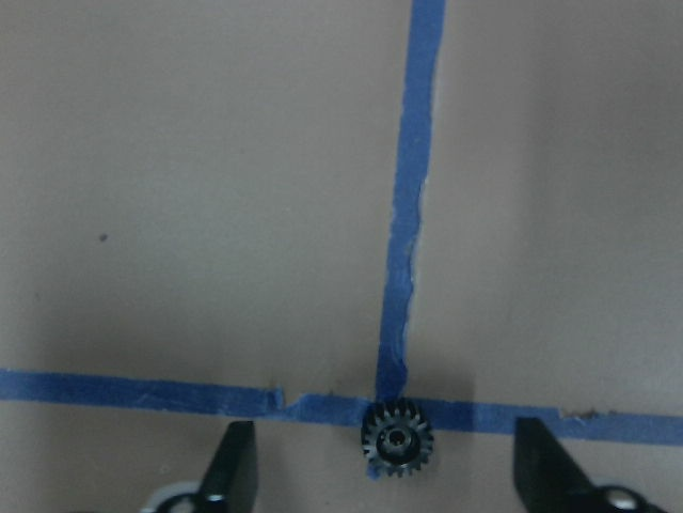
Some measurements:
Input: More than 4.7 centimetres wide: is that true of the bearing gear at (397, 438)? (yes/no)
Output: no
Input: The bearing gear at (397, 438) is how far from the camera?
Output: 15.3 centimetres from the camera.
